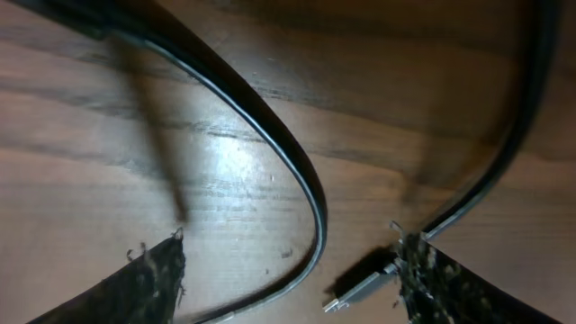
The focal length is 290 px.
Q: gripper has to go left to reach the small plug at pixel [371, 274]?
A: No
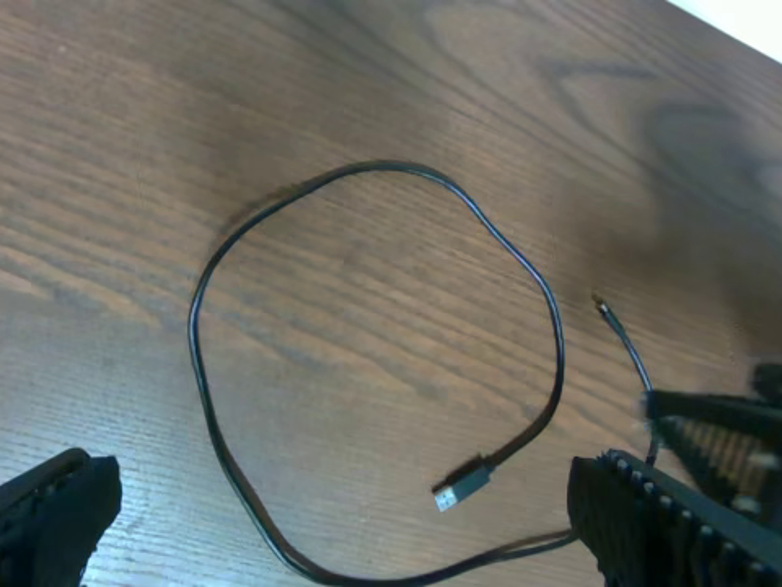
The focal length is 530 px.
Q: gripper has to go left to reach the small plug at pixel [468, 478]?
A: No
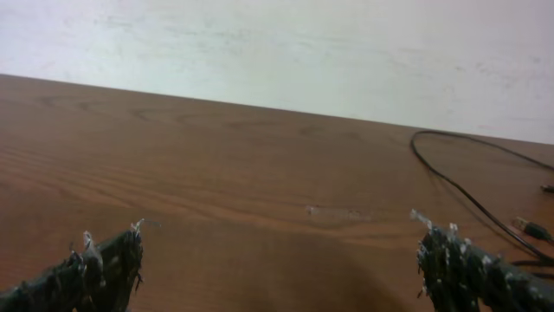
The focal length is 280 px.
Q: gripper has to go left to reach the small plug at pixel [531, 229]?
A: No
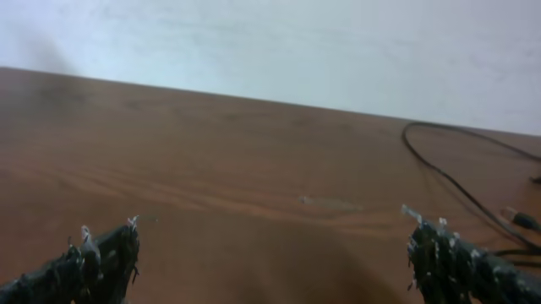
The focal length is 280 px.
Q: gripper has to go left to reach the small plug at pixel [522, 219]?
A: No
